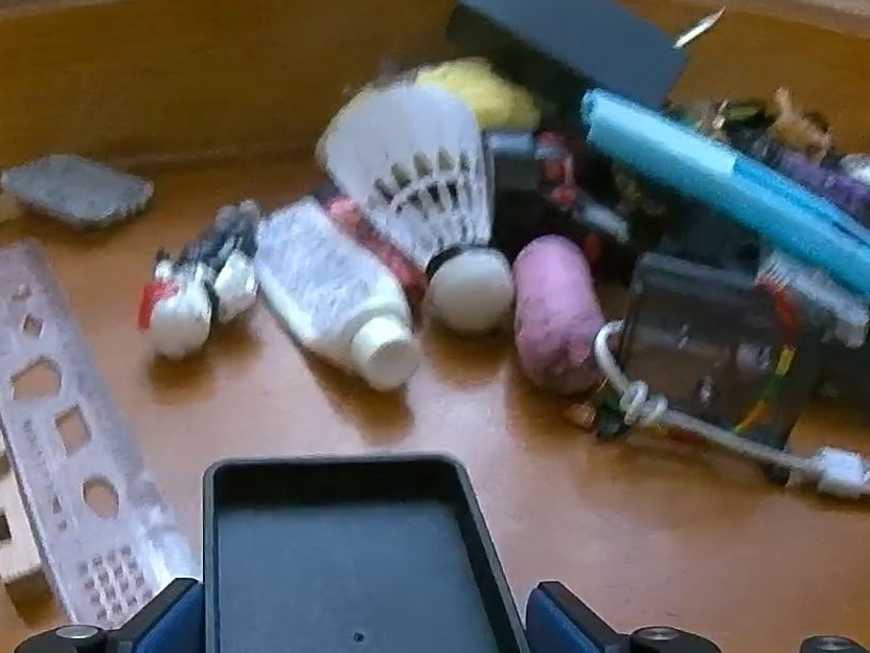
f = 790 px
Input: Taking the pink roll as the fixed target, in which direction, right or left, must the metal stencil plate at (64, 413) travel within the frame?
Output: Right
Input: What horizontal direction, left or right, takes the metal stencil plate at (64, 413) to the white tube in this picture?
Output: Right
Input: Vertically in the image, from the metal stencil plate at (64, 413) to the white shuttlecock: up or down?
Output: Up
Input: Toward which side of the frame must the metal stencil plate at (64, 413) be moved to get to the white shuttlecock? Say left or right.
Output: Right
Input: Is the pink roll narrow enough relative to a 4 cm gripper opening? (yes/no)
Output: Yes
